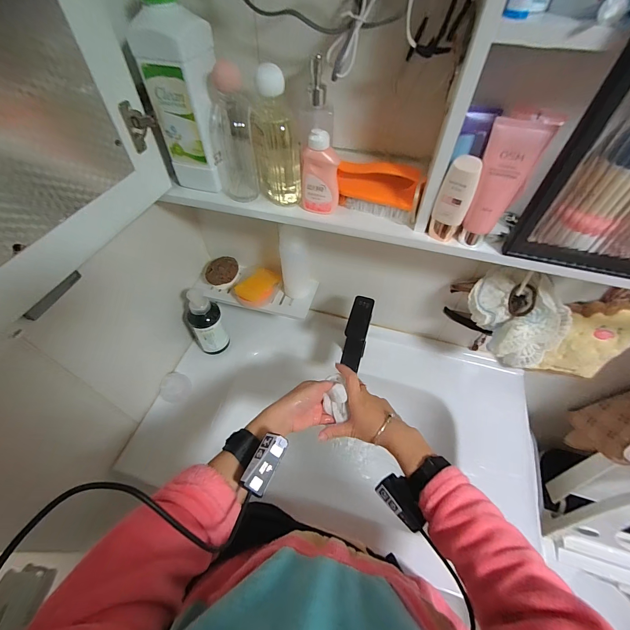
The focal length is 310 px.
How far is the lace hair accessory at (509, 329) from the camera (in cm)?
54.9
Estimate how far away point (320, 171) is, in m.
0.42
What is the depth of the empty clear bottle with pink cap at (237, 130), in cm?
45.7
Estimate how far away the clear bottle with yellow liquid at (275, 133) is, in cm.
43.9
